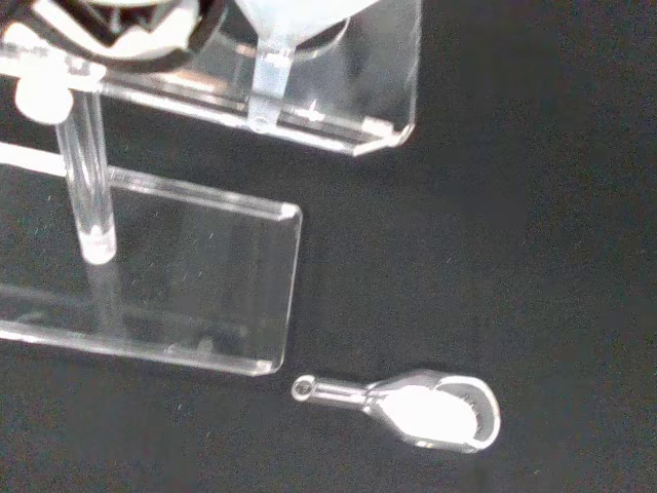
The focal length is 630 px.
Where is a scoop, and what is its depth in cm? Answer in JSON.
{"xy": [431, 408], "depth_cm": 32.5}
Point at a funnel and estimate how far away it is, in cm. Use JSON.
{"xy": [269, 42], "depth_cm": 15.6}
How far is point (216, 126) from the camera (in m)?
0.37
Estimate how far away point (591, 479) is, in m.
0.34
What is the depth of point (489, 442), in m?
0.32
